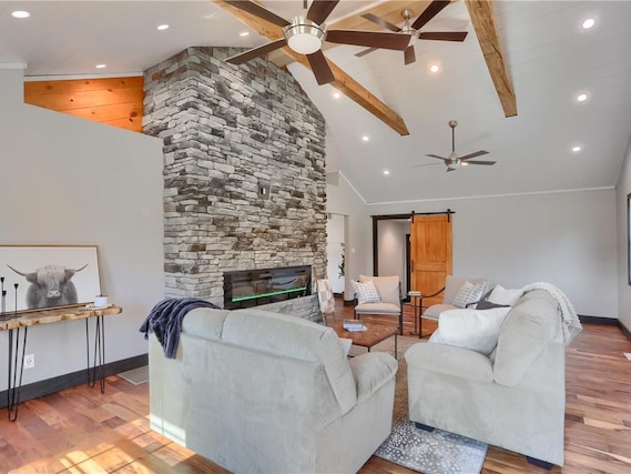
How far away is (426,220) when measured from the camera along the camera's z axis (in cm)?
842

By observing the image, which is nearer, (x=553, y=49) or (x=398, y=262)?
(x=553, y=49)

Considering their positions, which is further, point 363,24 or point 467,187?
point 467,187

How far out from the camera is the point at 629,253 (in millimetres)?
5561

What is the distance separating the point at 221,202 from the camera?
4.62 metres

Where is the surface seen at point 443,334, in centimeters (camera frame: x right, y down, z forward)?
(95, 73, 283)

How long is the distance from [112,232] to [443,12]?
168 inches

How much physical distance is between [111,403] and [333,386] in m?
2.39

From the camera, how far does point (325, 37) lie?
99.3 inches

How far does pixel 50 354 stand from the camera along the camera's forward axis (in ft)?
11.4

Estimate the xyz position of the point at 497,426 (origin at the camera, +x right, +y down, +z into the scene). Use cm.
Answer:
(117, 123, 247)

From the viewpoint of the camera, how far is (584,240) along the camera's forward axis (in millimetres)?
6902

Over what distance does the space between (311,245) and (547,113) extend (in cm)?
392

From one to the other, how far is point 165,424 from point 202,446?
0.41 m

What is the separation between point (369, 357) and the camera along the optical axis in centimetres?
245

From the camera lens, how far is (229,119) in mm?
4748

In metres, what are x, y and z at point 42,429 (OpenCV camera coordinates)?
(-2.04, 1.44, 2.80)

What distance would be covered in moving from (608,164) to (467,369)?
5569 millimetres

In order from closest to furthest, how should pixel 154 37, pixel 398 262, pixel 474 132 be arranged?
pixel 154 37, pixel 474 132, pixel 398 262

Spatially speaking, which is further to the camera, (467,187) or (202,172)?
(467,187)

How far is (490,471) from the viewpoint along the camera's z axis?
2.34 metres

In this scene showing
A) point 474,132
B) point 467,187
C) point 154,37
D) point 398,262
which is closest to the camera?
point 154,37

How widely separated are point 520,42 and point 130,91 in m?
4.68
